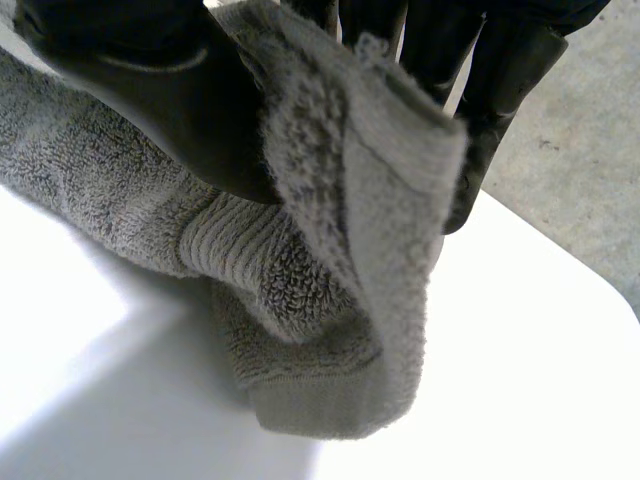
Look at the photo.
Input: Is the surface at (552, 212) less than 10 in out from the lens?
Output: No.
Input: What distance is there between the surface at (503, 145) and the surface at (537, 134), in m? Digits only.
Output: 0.047
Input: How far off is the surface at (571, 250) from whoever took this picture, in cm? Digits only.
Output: 61.1
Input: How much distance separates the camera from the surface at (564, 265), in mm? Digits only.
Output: 554
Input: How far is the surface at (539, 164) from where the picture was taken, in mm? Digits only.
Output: 587
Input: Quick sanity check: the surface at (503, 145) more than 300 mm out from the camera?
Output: Yes.
